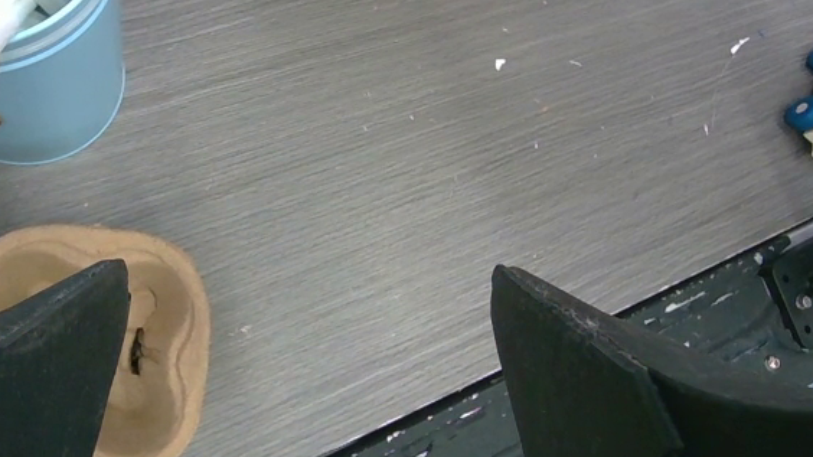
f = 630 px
Operator: teleop check: sideways distance from claw to the light-blue cup? No need to be exact.
Robot: Probably 12 cm to the left.
Operator: How far forward until the jaws are level with the light-blue cup? No need to be exact.
Robot: Something like 11 cm.
